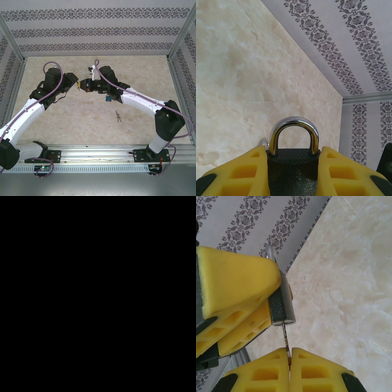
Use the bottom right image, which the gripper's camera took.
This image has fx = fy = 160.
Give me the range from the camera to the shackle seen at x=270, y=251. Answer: About 9.4 cm.
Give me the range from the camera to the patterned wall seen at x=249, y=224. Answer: About 55.0 cm.
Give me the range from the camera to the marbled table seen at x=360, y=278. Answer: About 36.3 cm.
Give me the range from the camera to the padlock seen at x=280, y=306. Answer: About 8.0 cm.
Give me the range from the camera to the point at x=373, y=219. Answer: About 40.3 cm.
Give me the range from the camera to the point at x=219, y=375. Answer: About 65.2 cm.
